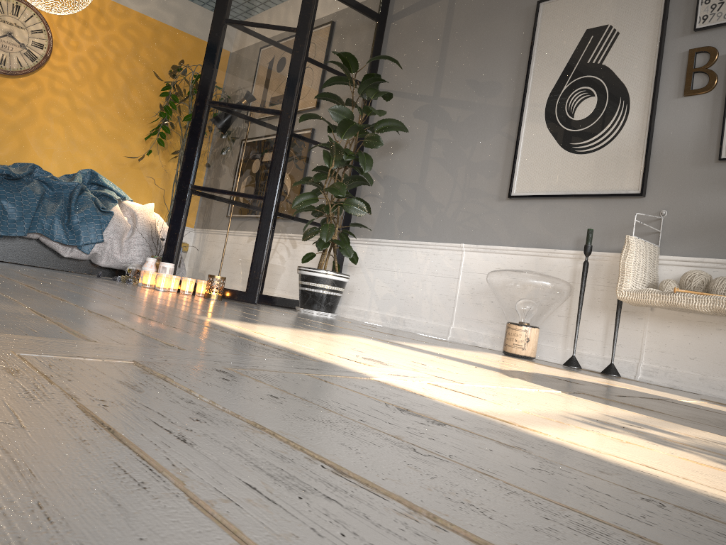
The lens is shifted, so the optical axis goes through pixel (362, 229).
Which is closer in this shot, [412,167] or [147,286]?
[147,286]

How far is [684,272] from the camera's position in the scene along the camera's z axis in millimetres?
2889

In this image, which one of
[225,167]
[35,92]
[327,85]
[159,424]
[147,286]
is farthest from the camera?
[35,92]

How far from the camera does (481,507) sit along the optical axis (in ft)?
1.65

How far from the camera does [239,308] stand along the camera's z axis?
3153 millimetres

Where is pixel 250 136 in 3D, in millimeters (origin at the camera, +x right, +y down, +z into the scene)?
(-708, -586, 3954)

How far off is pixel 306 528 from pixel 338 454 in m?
0.20

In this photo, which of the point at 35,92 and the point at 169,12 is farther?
the point at 169,12

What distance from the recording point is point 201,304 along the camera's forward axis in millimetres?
2934

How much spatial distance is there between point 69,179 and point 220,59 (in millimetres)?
1493

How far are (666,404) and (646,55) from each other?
2033mm

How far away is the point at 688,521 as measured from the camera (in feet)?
1.89

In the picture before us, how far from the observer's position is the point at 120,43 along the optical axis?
628 cm

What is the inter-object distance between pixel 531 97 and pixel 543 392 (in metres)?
2.53

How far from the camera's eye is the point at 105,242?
400 cm

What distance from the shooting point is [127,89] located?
6.34m

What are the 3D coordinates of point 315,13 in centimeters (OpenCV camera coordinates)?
(-34, -157, 457)

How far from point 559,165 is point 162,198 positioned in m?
4.47

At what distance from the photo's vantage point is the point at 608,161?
327cm

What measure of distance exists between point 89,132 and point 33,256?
2.59 meters

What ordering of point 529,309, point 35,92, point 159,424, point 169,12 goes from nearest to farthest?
point 159,424
point 529,309
point 35,92
point 169,12

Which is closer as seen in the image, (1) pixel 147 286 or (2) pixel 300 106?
(1) pixel 147 286

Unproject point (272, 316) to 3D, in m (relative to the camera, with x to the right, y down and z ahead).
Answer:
(-0.42, 0.40, 2.89)
